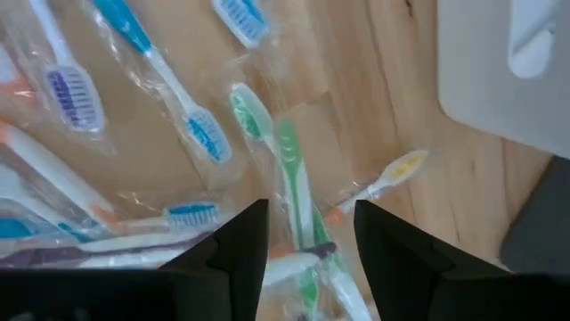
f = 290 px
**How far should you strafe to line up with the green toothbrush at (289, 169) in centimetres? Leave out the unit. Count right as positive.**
-0.8

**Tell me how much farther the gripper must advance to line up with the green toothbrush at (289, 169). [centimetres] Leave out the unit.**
6.3

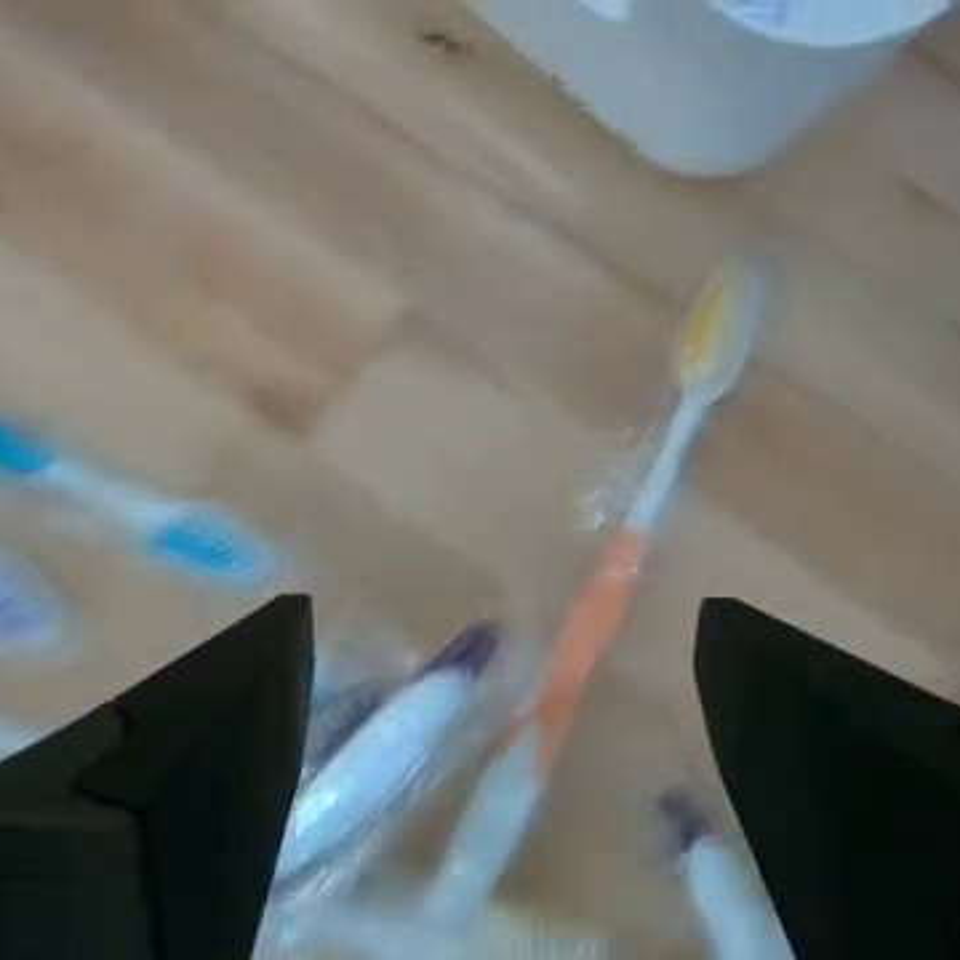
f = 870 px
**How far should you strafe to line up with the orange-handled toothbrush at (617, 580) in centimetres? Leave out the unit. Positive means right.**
3.5

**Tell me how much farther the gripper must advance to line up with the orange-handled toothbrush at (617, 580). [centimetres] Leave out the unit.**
8.9

